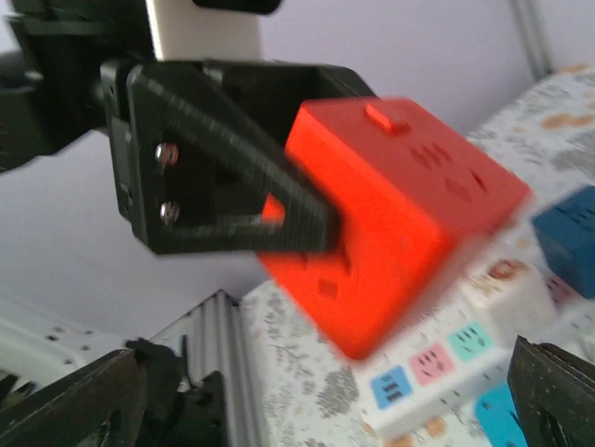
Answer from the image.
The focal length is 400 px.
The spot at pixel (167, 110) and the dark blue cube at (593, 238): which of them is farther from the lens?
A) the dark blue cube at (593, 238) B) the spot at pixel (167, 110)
A
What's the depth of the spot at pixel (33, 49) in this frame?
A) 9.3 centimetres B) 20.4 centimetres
B
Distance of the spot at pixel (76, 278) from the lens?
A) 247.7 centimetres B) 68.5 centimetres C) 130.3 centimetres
B
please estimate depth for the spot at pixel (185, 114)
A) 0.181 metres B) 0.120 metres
B
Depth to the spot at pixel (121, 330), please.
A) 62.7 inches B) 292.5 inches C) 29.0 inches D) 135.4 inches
C
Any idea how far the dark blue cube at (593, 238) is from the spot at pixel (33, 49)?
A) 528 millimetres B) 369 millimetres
B
